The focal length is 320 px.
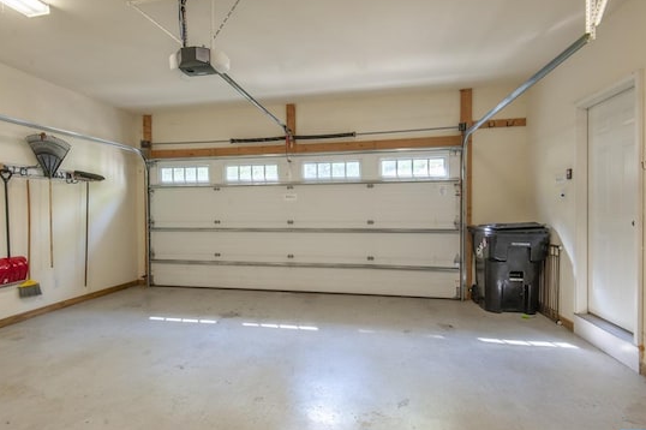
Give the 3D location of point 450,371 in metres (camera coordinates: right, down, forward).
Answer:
(0.95, 1.18, 2.52)

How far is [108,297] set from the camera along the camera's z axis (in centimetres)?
447

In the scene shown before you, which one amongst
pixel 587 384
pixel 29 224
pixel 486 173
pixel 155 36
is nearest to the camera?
pixel 587 384

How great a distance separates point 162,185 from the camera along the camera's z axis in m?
5.13

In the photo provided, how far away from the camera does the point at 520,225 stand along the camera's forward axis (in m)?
3.82

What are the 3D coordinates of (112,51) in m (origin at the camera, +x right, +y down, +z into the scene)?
(-2.10, -1.63, 3.05)

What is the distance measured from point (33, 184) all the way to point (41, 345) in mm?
1882

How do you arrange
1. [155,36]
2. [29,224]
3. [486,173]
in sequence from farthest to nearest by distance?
[486,173]
[29,224]
[155,36]

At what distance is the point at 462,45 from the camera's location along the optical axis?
10.4ft

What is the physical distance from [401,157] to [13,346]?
4.78 m

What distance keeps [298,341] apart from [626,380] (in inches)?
96.4

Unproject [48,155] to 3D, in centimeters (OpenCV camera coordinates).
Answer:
(-319, -69, 354)

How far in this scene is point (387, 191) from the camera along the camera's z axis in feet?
15.2

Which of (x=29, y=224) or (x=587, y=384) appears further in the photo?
(x=29, y=224)

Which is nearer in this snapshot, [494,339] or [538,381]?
[538,381]

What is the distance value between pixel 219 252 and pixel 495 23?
4432 millimetres

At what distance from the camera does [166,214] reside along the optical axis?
514 centimetres

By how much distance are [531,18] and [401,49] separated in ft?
3.49

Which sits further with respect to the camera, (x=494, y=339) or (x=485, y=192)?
(x=485, y=192)

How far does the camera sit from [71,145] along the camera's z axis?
13.1 feet

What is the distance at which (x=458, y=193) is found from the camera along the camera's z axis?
453cm

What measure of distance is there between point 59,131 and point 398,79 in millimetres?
4024

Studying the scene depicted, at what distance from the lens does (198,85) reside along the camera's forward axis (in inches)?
158
